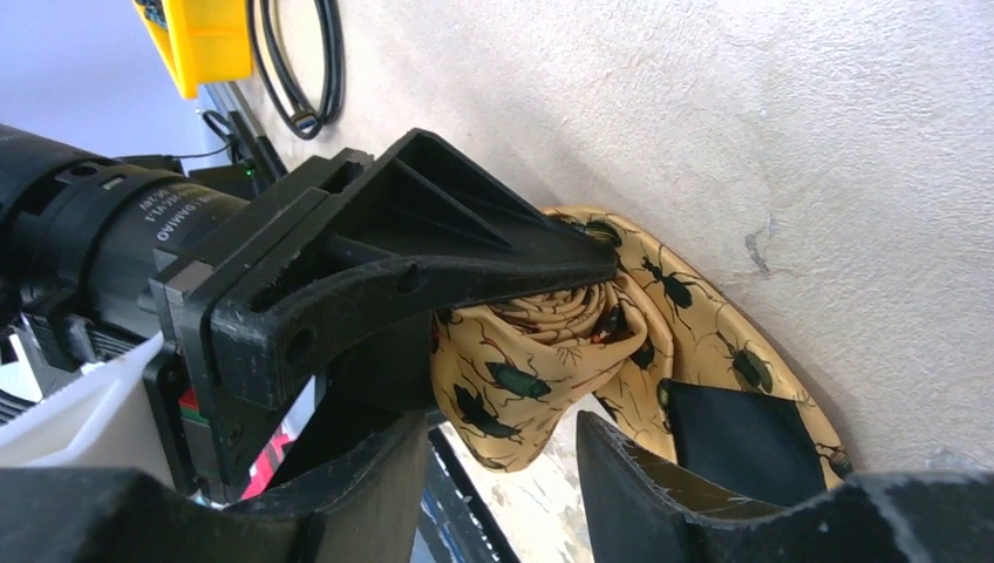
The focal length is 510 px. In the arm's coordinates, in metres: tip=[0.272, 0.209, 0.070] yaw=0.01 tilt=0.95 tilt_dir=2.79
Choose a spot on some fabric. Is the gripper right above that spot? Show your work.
Fabric: at (626, 334)
Going straight down, the gripper lands at: (536, 394)
Gap right in the picture ~ 0.004 m
Gap up in the picture ~ 0.010 m
Picture right, in the arm's axes = (cos(yaw), sin(yaw)) = (cos(0.01), sin(0.01)) = (1.000, 0.010)
Picture up, in the arm's axes = (-sin(yaw), cos(yaw)) = (-0.010, 1.000)
Move = gap right * picture right + gap up * picture up = 0.004 * (1.000, 0.010) + 0.010 * (-0.010, 1.000) = (0.004, 0.010) m
Target = tip + move = (0.272, 0.209) + (0.004, 0.010) = (0.276, 0.219) m
Length of the move = sqrt(0.004**2 + 0.010**2) = 0.011 m
Lined up (within 0.02 m)? 0.011 < 0.02, so yes
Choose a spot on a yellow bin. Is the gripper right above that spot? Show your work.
Yellow bin: at (205, 52)
Going straight down, the gripper lands at: (536, 394)
Gap right in the picture ~ -0.437 m
Gap up in the picture ~ 0.094 m
Picture right, in the arm's axes = (cos(yaw), sin(yaw)) = (cos(0.01), sin(0.01)) = (1.000, 0.010)
Picture up, in the arm's axes = (-sin(yaw), cos(yaw)) = (-0.010, 1.000)
Move = gap right * picture right + gap up * picture up = -0.437 * (1.000, 0.010) + 0.094 * (-0.010, 1.000) = (-0.438, 0.090) m
Target = tip + move = (0.272, 0.209) + (-0.438, 0.090) = (-0.166, 0.299) m
Length of the move = sqrt((-0.438)**2 + 0.090**2) = 0.447 m
Lined up (within 0.02 m)? 0.447 >= 0.02, so no
